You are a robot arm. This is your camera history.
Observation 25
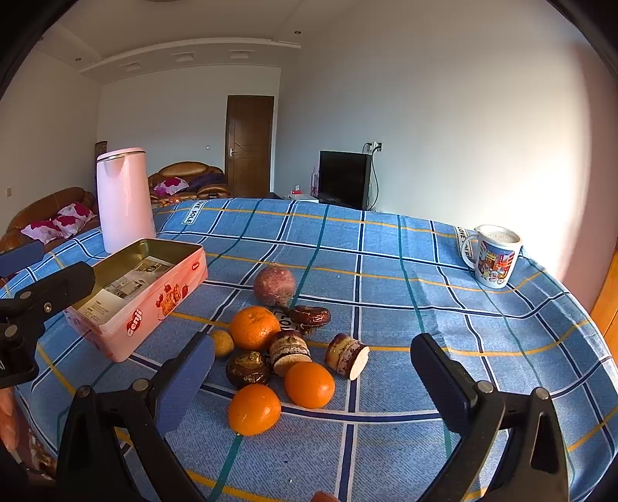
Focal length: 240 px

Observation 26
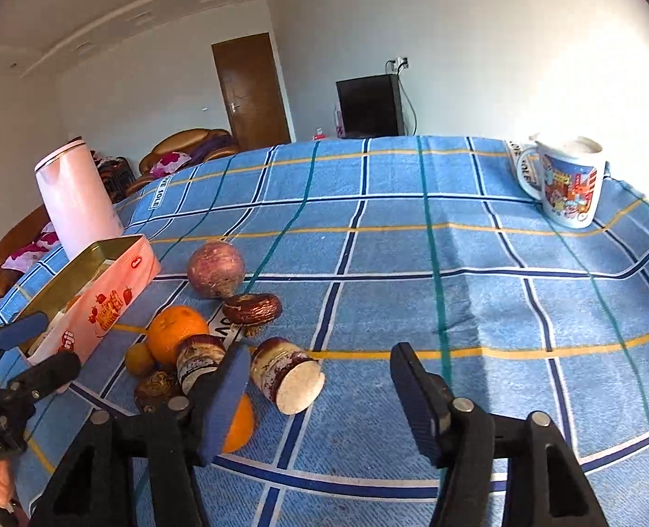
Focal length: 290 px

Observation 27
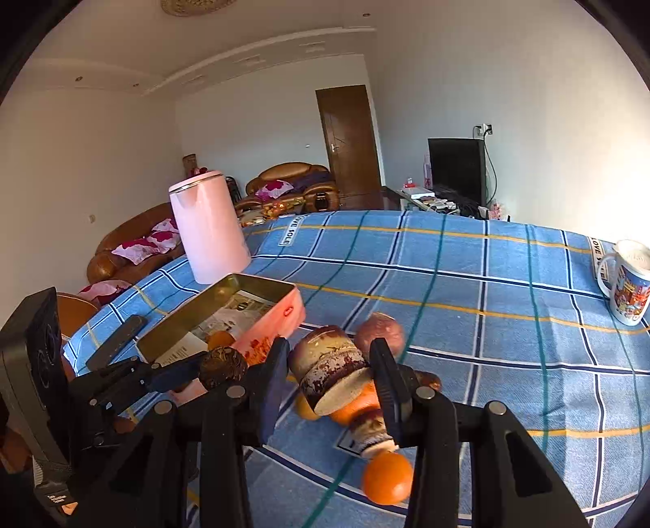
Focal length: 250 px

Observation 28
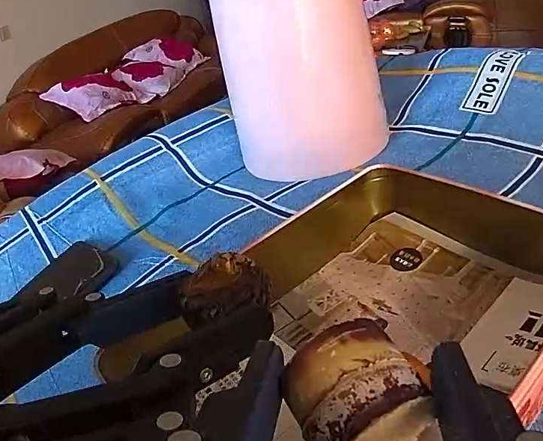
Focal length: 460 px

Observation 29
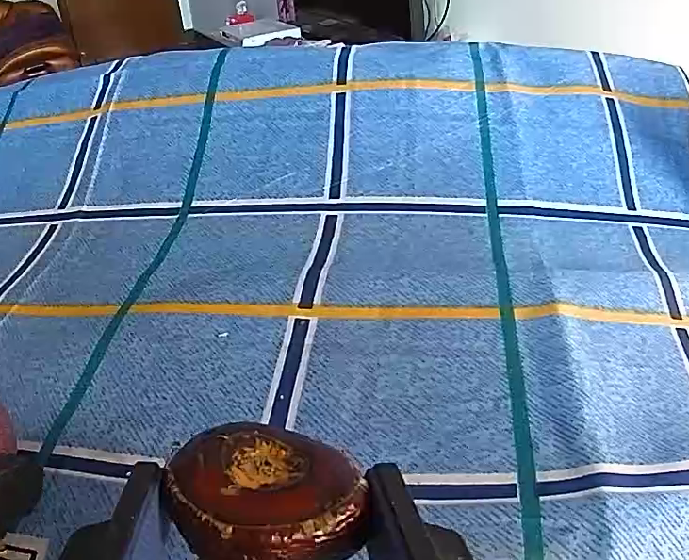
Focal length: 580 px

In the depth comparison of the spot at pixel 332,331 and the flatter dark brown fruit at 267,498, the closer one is the flatter dark brown fruit at 267,498.
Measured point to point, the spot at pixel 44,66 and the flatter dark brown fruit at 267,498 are 337.1 cm apart.
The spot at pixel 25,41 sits 286.0 cm from the camera.
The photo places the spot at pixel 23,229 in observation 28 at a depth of 38.7 cm.
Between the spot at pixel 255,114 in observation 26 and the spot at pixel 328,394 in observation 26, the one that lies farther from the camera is the spot at pixel 255,114 in observation 26.
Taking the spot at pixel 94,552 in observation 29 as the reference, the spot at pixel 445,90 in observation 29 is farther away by 23.3 cm.
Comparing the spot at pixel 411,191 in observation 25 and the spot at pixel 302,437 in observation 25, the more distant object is the spot at pixel 411,191 in observation 25.
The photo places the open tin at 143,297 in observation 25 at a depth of 20.0 cm.
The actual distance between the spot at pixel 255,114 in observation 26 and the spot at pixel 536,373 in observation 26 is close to 455.0 cm.
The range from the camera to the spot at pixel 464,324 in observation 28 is 20.5 cm.
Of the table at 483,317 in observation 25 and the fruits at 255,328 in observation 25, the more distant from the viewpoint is the table.
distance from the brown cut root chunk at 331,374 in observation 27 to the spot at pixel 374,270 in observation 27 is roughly 30.9 cm
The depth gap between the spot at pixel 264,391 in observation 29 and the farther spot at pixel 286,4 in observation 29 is 197.9 cm.
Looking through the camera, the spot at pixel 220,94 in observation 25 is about 317.7 cm away.
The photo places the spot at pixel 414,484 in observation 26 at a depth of 9.3 cm.
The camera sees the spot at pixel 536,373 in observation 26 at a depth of 12.4 cm.
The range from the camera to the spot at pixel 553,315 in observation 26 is 15.1 cm.
